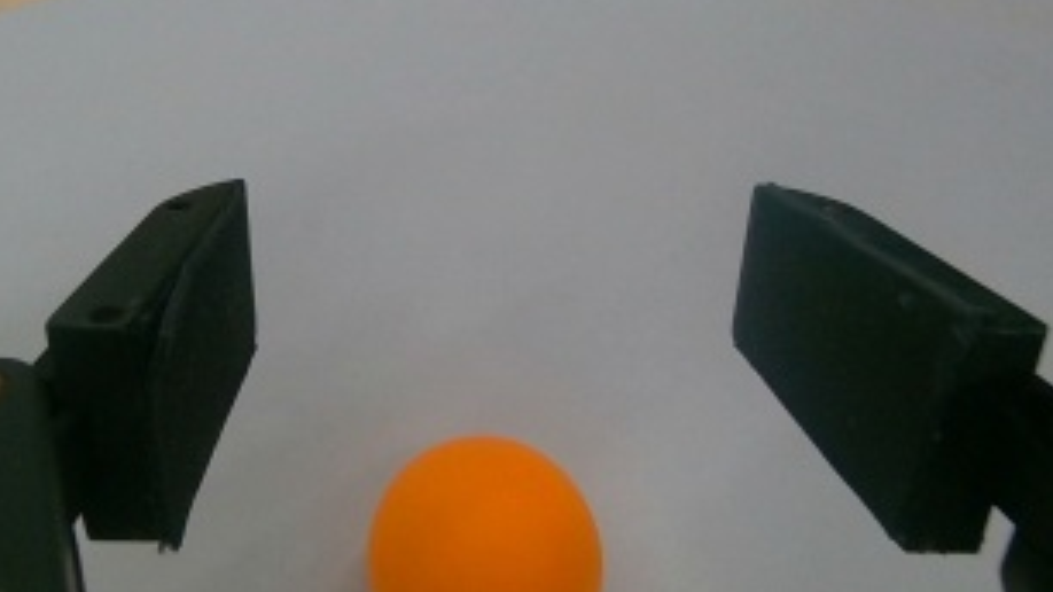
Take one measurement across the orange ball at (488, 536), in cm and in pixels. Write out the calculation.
Physical span ≈ 3.7 cm
Opposite edges: (369, 536), (597, 536)
Span in pixels = 597 − 369 = 228 px
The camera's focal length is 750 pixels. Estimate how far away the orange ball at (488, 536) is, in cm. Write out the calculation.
Distance = focal length × physical span ÷ span in pixels = 750 × 3.7 ÷ 228 = 12.2 cm
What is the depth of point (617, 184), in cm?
21.6
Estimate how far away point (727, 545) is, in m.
0.15
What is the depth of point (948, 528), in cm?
7.1
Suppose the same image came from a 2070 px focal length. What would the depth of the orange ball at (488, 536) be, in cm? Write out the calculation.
Distance = focal length × physical span ÷ span in pixels = 2070 × 3.7 ÷ 228 = 33.6 cm
